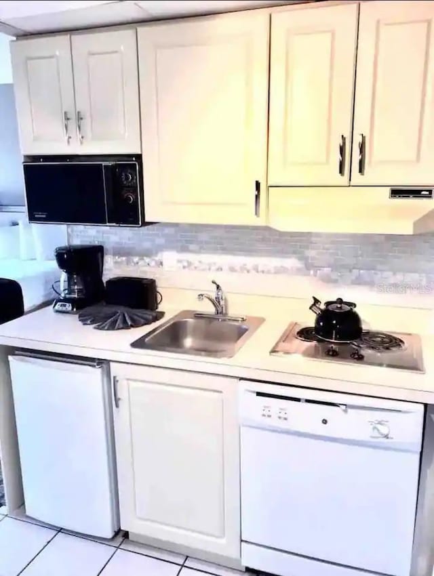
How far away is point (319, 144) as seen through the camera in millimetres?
1792

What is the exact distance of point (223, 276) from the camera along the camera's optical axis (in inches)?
92.6

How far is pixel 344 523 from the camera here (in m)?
1.71

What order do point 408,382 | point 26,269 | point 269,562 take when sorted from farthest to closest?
point 26,269 > point 269,562 > point 408,382

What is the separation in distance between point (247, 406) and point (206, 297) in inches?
28.3

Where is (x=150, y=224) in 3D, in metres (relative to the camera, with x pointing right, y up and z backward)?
(-0.30, 0.29, -2.25)

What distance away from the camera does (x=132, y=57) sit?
1958 mm

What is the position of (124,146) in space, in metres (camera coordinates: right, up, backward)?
(-0.39, 0.59, -2.06)

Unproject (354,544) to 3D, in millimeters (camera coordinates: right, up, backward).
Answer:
(478, -888, -1716)

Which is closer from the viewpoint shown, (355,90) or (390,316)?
(355,90)

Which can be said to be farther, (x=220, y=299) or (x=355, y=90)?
(x=220, y=299)

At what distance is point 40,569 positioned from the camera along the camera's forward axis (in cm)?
198

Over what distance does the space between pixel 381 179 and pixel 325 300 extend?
638mm

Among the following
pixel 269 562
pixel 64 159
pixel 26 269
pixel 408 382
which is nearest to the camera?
pixel 408 382

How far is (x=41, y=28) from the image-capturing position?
2.04m

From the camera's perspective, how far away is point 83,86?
6.75ft

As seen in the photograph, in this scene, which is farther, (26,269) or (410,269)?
(26,269)

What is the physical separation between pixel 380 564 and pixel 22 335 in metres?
1.61

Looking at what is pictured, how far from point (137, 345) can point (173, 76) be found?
3.46ft

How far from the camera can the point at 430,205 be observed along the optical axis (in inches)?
67.2

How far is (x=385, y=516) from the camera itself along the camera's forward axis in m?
1.65

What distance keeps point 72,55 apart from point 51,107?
0.23 meters

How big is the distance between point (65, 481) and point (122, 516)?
0.28m
